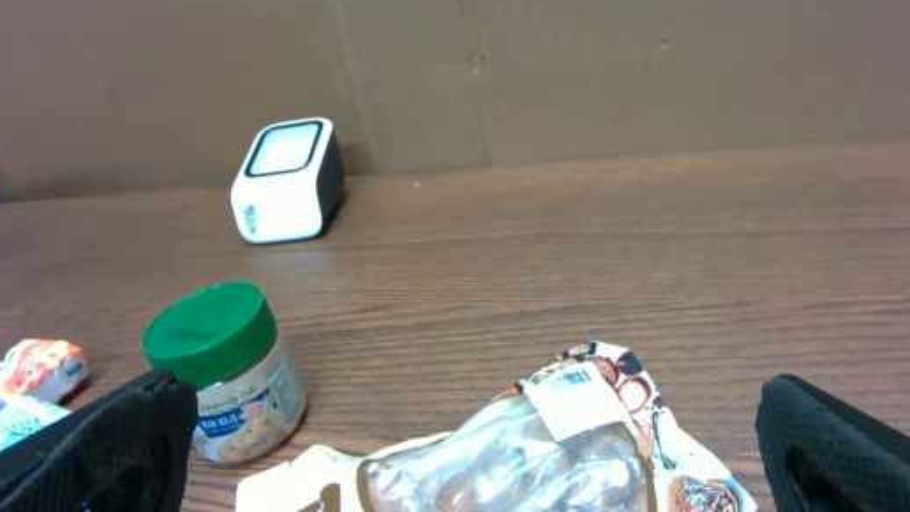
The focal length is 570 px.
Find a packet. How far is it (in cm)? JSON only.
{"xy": [575, 444], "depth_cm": 26.1}
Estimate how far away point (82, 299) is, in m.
0.534
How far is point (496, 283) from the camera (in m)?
0.445
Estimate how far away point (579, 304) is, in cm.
40.3
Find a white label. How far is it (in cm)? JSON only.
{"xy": [575, 399], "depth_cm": 28.4}
